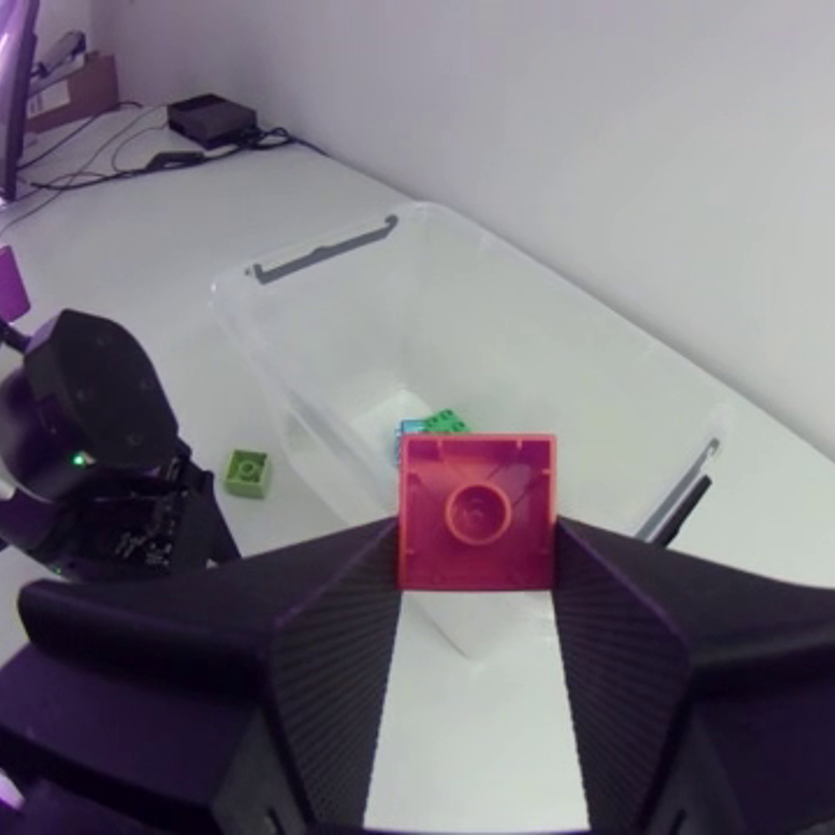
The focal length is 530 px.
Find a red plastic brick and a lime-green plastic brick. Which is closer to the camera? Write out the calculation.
Red plastic brick: pixel (476, 485), depth ≈ 9.8 cm
Lime-green plastic brick: pixel (251, 467), depth ≈ 38.5 cm
Comparison: 9.8 < 38.5
Closer: red plastic brick
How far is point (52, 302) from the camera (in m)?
0.496
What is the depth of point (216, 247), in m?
0.615
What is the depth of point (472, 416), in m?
0.445
